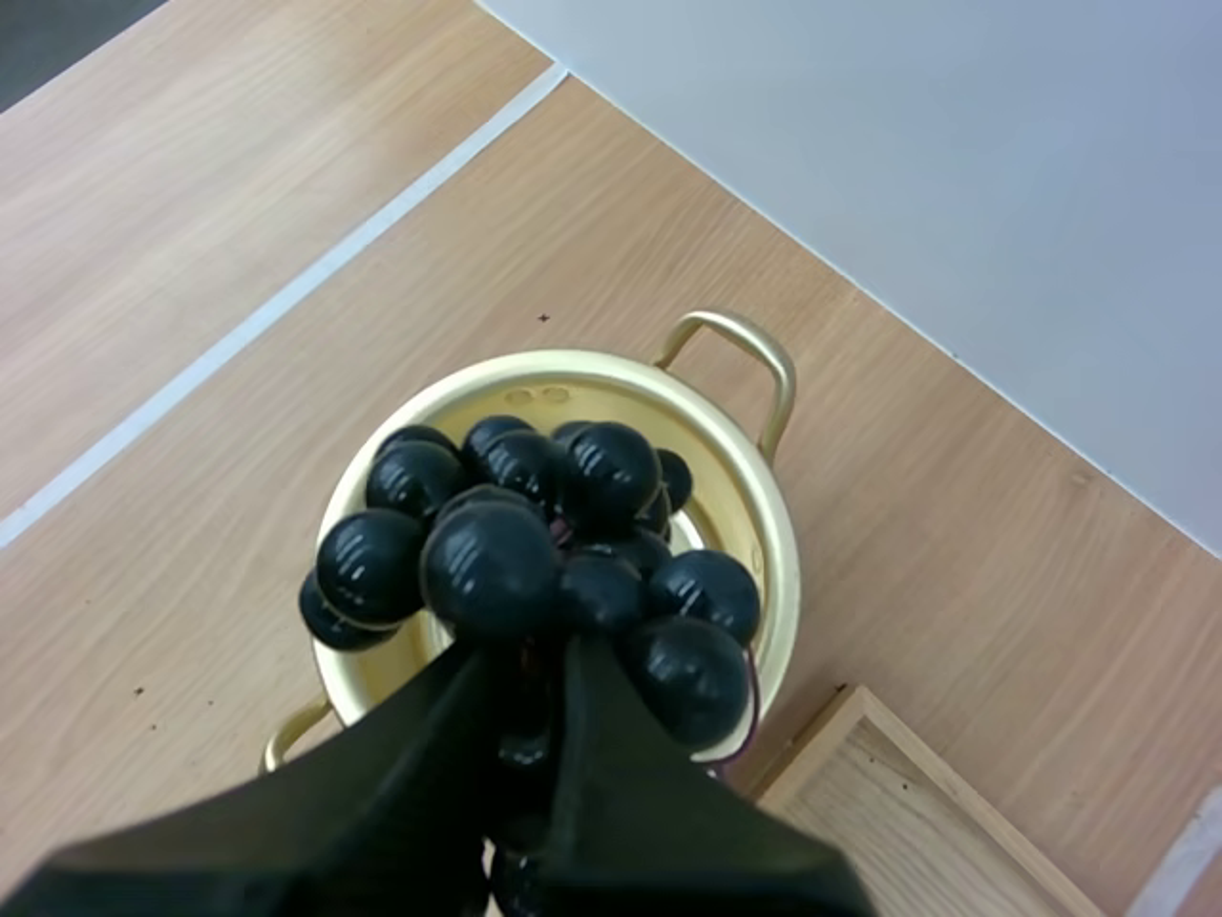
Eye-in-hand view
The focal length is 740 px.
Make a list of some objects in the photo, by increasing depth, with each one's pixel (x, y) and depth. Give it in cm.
- gold metal pot: [736, 507]; 25.8 cm
- wooden tray: [919, 839]; 27.4 cm

